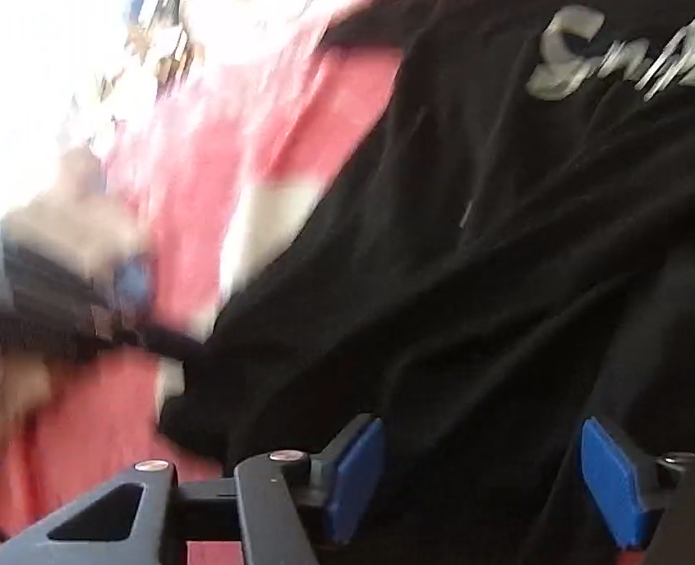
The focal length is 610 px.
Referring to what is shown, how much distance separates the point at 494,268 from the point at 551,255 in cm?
2.4

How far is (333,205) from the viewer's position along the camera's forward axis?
0.374 m

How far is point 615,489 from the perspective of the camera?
95 mm

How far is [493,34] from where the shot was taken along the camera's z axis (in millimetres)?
443

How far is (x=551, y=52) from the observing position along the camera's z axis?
382mm

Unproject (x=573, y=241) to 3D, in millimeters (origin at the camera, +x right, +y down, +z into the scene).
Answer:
(91, -17, 238)

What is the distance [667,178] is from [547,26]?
223mm

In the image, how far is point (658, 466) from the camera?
0.091m

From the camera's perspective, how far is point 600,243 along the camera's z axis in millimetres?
228

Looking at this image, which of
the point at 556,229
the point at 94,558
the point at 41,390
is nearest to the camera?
the point at 94,558

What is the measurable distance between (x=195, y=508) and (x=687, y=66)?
341 millimetres

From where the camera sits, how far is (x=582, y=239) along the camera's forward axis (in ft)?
0.776

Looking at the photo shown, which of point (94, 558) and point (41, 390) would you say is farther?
point (41, 390)

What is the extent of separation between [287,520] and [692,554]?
0.178ft

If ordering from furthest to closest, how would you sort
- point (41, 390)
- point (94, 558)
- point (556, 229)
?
point (41, 390) > point (556, 229) > point (94, 558)

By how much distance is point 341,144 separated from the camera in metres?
0.449

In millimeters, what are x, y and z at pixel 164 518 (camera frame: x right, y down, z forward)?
(-27, 32, 81)

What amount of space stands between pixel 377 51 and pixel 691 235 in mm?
385

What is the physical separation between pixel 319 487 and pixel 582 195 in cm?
20.1

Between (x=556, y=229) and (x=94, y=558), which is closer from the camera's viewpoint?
(x=94, y=558)

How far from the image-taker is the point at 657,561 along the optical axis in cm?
6.1

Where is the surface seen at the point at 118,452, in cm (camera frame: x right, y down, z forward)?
(-13.9, 9.6, 33.8)
